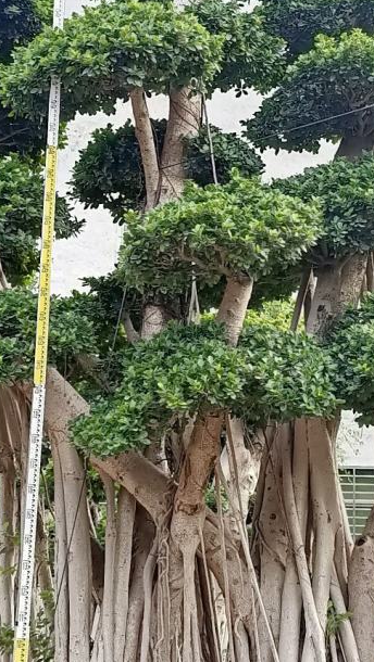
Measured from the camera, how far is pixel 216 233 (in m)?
4.49

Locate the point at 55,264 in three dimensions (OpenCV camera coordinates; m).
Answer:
(-1.46, -0.75, 13.97)

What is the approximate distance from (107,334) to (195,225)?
1707 millimetres

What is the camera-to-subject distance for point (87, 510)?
213 inches

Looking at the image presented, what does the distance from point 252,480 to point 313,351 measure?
177 cm

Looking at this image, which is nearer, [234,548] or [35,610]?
[234,548]

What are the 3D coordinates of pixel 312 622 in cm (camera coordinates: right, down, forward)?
(51, 118, 509)

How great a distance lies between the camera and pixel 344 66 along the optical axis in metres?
5.41

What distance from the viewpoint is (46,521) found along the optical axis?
6926 mm

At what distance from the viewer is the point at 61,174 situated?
41.1 feet

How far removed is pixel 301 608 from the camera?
17.1 ft

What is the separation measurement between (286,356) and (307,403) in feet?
0.75

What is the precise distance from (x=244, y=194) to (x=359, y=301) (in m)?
1.22

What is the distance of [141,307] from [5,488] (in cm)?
107

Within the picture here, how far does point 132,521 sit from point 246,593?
0.56m

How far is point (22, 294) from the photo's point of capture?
5101mm

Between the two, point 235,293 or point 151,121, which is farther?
point 151,121

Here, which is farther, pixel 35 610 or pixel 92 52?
pixel 35 610

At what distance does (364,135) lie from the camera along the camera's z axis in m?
5.96

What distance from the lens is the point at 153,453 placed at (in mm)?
5469

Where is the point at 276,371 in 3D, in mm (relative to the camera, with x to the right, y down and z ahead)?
(325, 147, 4544)
